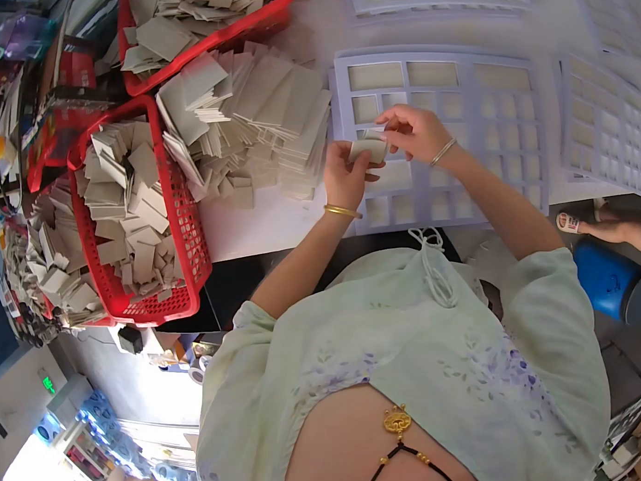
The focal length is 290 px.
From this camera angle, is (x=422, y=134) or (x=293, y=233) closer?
(x=422, y=134)

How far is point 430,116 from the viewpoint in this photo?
0.344 meters

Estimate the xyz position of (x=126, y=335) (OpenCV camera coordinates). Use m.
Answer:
(-1.036, 0.474, 1.180)

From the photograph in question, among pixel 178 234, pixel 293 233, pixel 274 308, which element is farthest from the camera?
pixel 293 233

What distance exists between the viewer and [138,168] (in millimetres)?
497

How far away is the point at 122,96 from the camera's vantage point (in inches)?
17.33

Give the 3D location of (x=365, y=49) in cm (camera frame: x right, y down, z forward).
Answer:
(7.5, -36.9, 45.4)

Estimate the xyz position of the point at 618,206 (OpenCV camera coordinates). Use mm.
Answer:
(1624, -212, 902)

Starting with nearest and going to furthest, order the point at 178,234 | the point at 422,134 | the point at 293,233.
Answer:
the point at 422,134 < the point at 178,234 < the point at 293,233

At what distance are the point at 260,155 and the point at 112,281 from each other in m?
0.531

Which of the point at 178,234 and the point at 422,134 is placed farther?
the point at 178,234

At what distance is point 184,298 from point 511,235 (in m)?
0.652

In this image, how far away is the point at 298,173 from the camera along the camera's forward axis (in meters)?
0.553

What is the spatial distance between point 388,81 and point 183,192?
48.1 centimetres

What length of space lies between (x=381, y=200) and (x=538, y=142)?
1.203ft

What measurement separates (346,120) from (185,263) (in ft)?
1.337

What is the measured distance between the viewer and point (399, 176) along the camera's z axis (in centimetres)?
50.4

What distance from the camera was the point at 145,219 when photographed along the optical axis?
573 millimetres

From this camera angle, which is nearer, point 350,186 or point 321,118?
point 350,186

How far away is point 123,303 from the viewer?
631 mm

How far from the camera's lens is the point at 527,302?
259 millimetres

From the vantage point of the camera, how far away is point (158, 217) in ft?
1.910

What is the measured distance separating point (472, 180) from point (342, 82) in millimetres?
301
